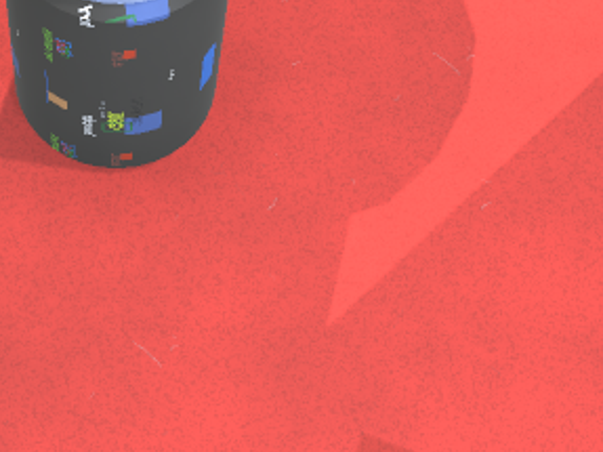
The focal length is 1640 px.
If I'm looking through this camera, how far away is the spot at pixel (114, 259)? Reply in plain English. Somewhere near 26.5 in.
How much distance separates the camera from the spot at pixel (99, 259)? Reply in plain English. 26.4 in or so.
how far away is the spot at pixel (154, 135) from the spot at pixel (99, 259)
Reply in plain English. About 2.2 in, straight-line.
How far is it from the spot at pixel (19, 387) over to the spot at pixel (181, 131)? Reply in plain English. 4.9 in
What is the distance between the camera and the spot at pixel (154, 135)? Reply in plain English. I'd estimate 26.0 in.
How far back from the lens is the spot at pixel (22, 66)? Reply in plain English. I'd say 25.2 in.
